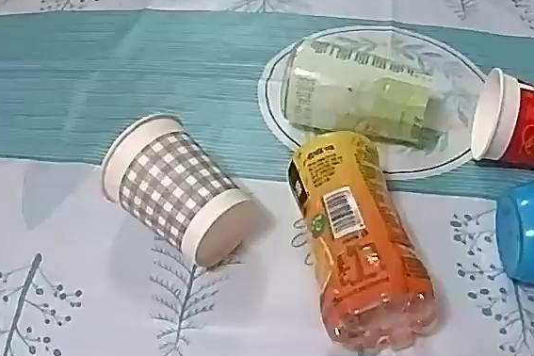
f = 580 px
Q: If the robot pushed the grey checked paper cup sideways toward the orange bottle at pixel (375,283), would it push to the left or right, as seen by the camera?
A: right
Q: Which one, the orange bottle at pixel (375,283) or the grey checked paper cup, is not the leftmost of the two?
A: the orange bottle
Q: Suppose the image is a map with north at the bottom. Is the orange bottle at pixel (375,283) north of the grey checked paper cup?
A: yes
